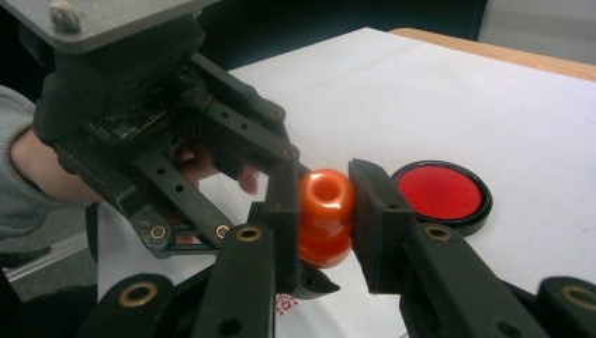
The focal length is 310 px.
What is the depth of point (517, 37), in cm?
146.0
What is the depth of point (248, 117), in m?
0.142
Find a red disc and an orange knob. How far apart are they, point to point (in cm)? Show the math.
Red disc: pixel (442, 193), depth ≈ 21.3 cm
Orange knob: pixel (328, 196), depth ≈ 9.4 cm
Gap across the image ≈ 9.3 cm
Depth gap = 21.3 - 9.4 = 11.9 cm
Total distance = √(gap across the image² + depth gap²) = √(9.3² + 11.9²) = 15.1 cm
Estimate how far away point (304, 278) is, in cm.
10.7
